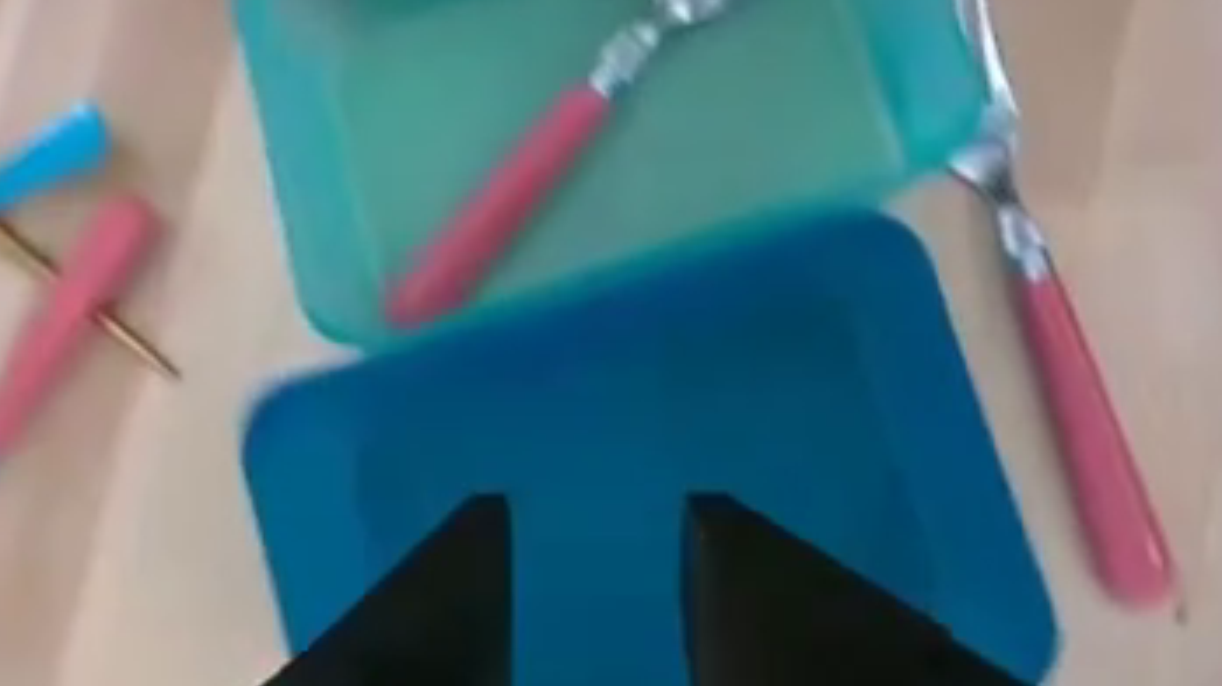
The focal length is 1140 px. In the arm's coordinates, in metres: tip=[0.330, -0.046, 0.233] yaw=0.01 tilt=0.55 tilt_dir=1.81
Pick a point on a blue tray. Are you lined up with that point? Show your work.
Blue tray: pixel (653, 505)
Going straight down, the gripper lands at: (631, 544)
Offset right in the picture ~ 0.007 m
Offset up in the picture ~ 0.012 m
Picture right, in the arm's axes = (cos(yaw), sin(yaw)) = (cos(0.01), sin(0.01)) = (1.000, 0.010)
Picture up, in the arm's axes = (-sin(yaw), cos(yaw)) = (-0.010, 1.000)
Move = offset right * picture right + offset up * picture up = 0.007 * (1.000, 0.010) + 0.012 * (-0.010, 1.000) = (0.007, 0.012) m
Goal = tip + move = (0.330, -0.046) + (0.007, 0.012) = (0.337, -0.034) m
Distance to move = sqrt(0.007**2 + 0.012**2) = 0.014 m
Lined up (within 0.02 m)? 0.014 < 0.02, so yes
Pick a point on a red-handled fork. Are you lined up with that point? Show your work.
Red-handled fork: pixel (582, 120)
Going straight down, the gripper lands at: (631, 544)
Offset right in the picture ~ -0.012 m
Offset up in the picture ~ 0.131 m
Picture right, in the arm's axes = (cos(yaw), sin(yaw)) = (cos(0.01), sin(0.01)) = (1.000, 0.010)
Picture up, in the arm's axes = (-sin(yaw), cos(yaw)) = (-0.010, 1.000)
Move = offset right * picture right + offset up * picture up = -0.012 * (1.000, 0.010) + 0.131 * (-0.010, 1.000) = (-0.013, 0.131) m
Goal = tip + move = (0.330, -0.046) + (-0.013, 0.131) = (0.317, 0.085) m
Distance to move = sqrt((-0.013)**2 + 0.131**2) = 0.132 m
Lined up (within 0.02 m)? 0.132 >= 0.02, so no
